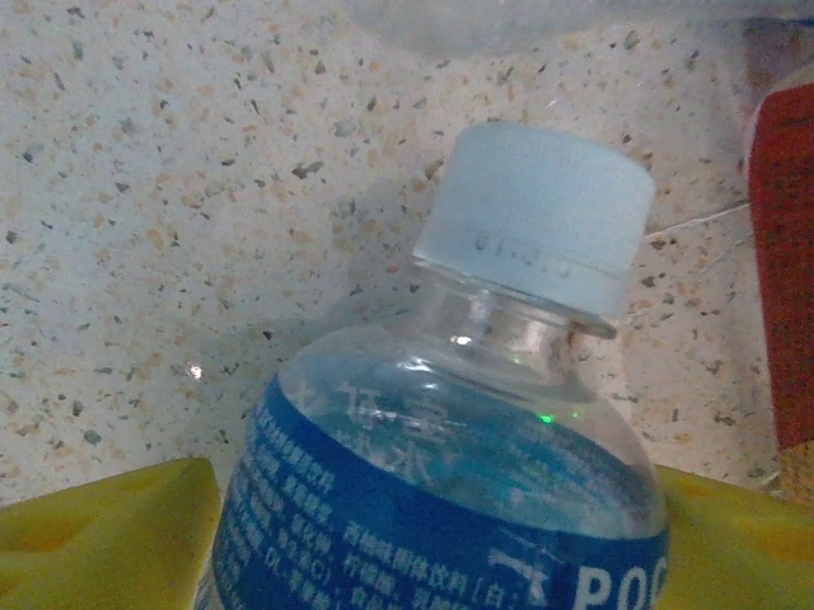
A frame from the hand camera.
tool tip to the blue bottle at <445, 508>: 4.0 cm
